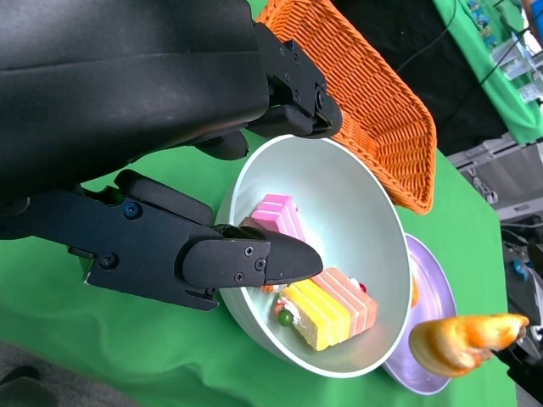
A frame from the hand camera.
| sensor-to-pixel [522, 295] distance | 122.5cm |
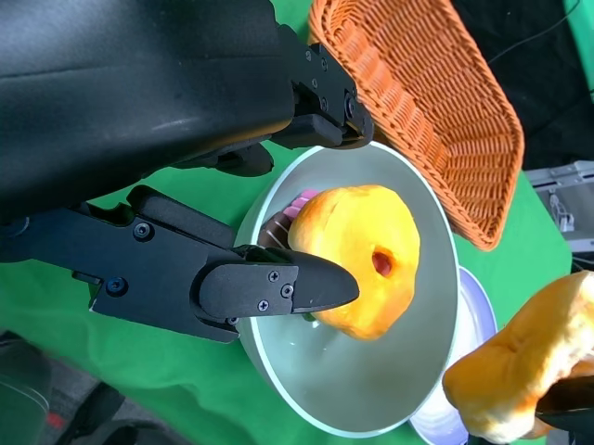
| sensor-to-pixel [163, 47] distance | 6.8cm |
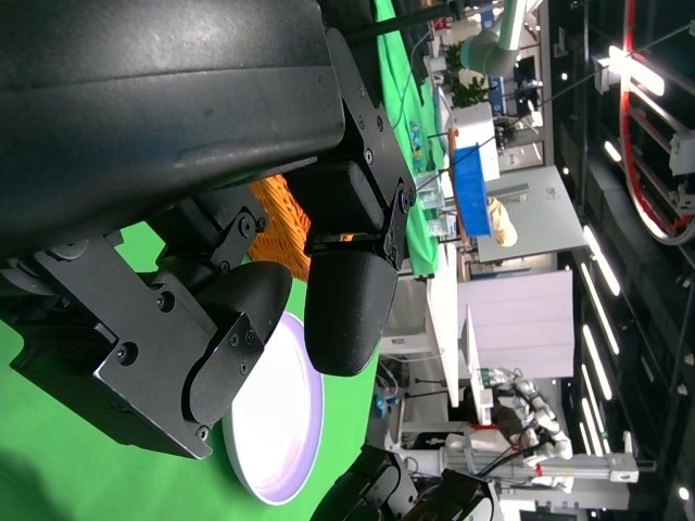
| sensor-to-pixel [124, 392] distance | 7.5cm |
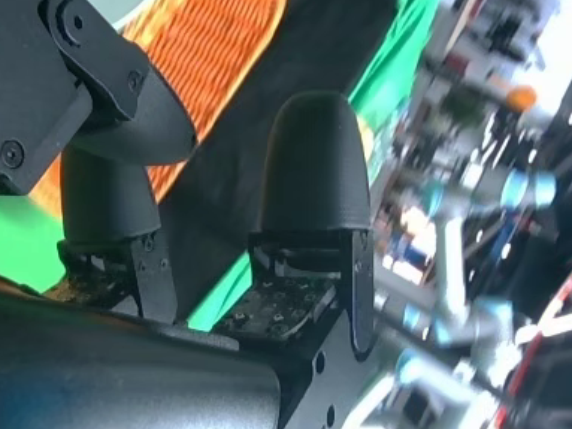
| sensor-to-pixel [396, 389] distance | 145.2cm |
